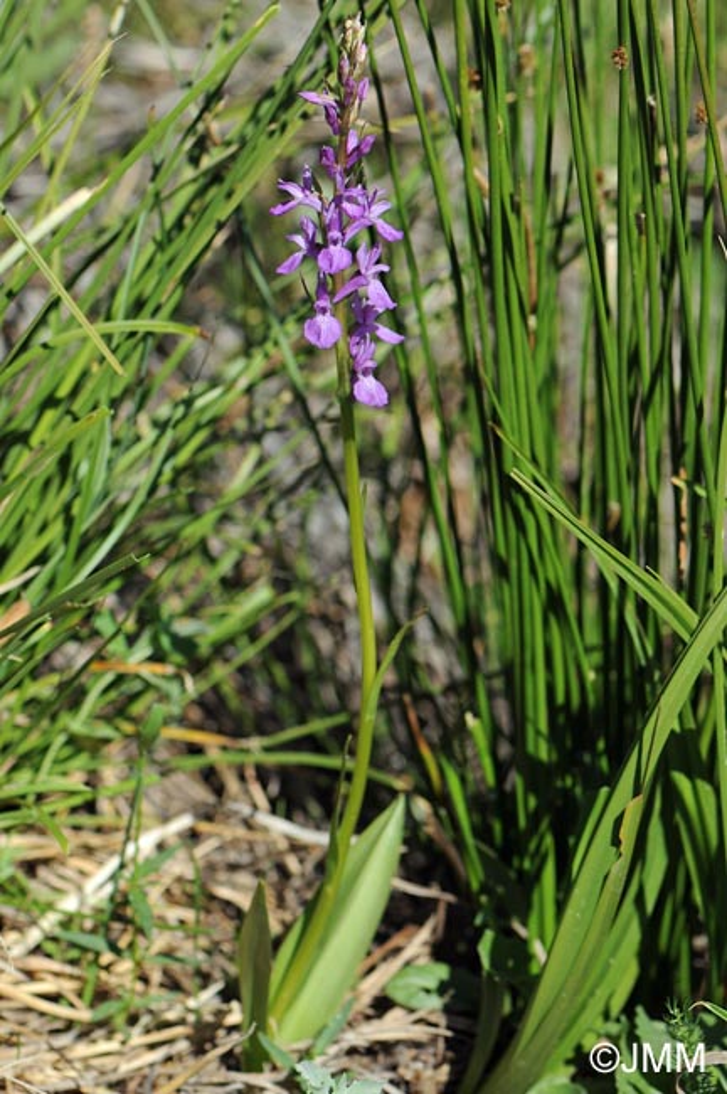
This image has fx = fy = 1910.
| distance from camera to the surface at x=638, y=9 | 46.8 centimeters |
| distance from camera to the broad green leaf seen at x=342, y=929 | 53.0 centimeters |
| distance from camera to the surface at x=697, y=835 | 50.5 centimeters |
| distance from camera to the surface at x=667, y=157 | 48.4 centimeters |
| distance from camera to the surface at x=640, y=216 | 49.3 centimeters |
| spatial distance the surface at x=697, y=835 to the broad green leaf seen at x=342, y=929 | 10.2 centimeters |
